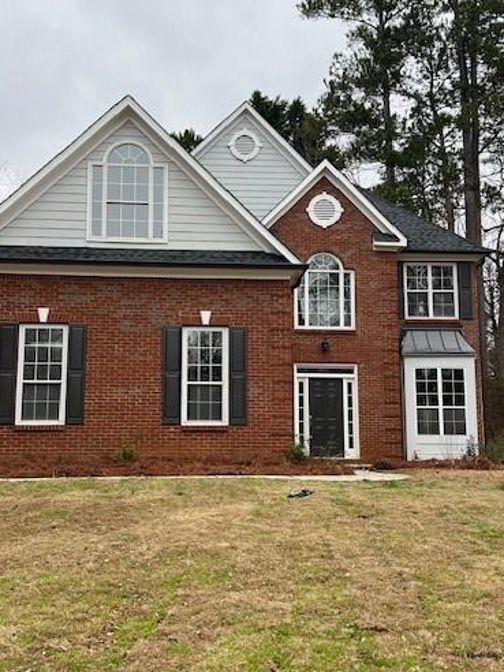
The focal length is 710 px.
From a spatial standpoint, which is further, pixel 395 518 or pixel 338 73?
pixel 338 73

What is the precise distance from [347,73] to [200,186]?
19.2 meters

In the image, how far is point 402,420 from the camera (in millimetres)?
18394

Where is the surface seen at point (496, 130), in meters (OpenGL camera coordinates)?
(10.13, 8.52, -29.91)

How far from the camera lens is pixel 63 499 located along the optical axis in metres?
9.07

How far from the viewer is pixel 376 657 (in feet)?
13.8

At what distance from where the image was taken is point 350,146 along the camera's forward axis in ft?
101

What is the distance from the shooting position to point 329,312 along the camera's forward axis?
19056mm

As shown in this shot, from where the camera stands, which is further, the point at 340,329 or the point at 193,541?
the point at 340,329

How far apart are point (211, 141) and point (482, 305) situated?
1222 cm

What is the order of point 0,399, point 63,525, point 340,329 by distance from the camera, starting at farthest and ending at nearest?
point 340,329, point 0,399, point 63,525

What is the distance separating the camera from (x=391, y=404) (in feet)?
60.1

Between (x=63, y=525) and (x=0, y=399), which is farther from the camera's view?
(x=0, y=399)

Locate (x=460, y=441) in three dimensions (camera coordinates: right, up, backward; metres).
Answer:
(5.26, -2.67, -18.00)

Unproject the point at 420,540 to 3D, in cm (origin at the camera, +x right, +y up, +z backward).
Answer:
(170, -206, -718)

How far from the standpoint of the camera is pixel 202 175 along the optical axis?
1494 cm

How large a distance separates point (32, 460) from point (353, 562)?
8769mm

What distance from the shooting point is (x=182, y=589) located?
5501mm

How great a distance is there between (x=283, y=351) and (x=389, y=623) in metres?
9.80

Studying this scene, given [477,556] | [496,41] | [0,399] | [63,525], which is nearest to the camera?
[477,556]

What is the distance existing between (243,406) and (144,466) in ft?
7.86

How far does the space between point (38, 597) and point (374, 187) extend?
1038 inches

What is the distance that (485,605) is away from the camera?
5.15 meters
